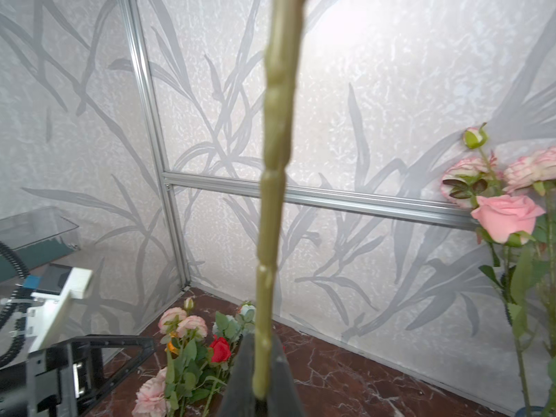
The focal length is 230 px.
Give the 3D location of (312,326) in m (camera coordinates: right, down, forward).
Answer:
(0.097, 0.324, 0.695)

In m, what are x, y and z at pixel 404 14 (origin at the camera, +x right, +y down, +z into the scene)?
(0.199, -0.290, 0.396)

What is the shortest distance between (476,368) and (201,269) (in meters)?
0.783

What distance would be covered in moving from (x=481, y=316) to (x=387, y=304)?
0.539ft

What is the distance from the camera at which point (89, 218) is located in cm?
57.8

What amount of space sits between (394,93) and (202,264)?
0.736 m

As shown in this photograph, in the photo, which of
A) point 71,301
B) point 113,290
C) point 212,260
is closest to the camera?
point 71,301

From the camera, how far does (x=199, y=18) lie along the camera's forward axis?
0.537m

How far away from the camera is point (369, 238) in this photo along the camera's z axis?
54.8 centimetres

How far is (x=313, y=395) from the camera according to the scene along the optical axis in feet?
1.734

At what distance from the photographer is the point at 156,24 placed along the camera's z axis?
1.925 ft

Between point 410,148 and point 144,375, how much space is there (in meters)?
0.768

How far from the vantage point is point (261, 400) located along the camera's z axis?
0.218 ft

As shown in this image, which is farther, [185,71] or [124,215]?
[124,215]

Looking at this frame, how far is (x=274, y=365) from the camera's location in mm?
72

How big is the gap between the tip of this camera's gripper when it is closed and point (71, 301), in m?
0.282

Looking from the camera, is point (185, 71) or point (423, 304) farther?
point (185, 71)

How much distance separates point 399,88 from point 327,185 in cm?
21.1

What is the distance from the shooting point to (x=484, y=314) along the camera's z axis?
0.500 meters

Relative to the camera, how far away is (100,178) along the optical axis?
59.0 cm

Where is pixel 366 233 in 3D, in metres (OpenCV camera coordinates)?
(0.194, 0.054, 0.548)

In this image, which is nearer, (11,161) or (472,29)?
(472,29)

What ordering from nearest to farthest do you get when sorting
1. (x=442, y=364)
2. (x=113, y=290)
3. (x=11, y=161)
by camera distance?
(x=11, y=161) < (x=442, y=364) < (x=113, y=290)

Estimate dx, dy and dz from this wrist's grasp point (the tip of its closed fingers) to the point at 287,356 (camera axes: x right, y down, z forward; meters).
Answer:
(0.031, 0.307, 0.514)

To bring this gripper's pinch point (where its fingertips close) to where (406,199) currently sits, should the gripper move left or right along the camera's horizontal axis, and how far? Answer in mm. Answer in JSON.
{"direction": "right", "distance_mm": 248}

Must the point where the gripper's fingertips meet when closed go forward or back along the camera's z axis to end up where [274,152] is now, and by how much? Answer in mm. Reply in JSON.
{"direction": "back", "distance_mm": 40}

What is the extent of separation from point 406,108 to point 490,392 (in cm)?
57.8
